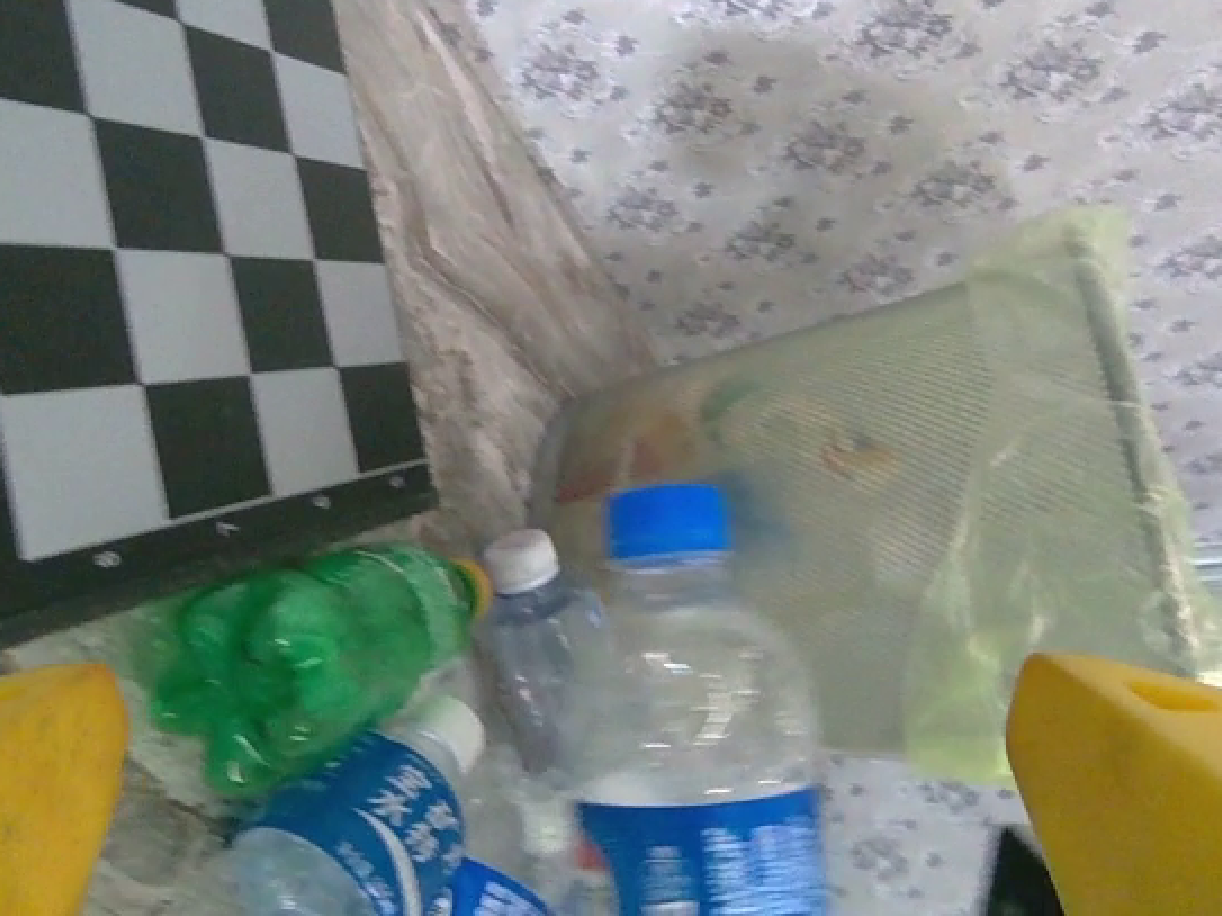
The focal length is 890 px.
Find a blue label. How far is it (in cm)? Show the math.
Location: (746, 858)
Opposite edges: (609, 866), (820, 851)
Span in the image = sqrt((820 - 609)**2 + (866 - 851)**2) = 212 px
Physical span ~ 4.6 cm
Depth = focal length * physical span / span in the image = 890 * 4.6 / 212 = 19.3 cm
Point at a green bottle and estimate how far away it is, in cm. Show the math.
Location: (280, 662)
Opposite edges: (282, 571), (359, 732)
Span in the image = sqrt((359 - 282)**2 + (732 - 571)**2) = 178 px
Physical span ~ 5.2 cm
Depth = focal length * physical span / span in the image = 890 * 5.2 / 178 = 26.0 cm
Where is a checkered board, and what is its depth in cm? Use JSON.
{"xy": [190, 392], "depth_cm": 26.2}
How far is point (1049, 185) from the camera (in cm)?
54.7
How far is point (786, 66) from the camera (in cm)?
52.0
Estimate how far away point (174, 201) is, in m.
0.271
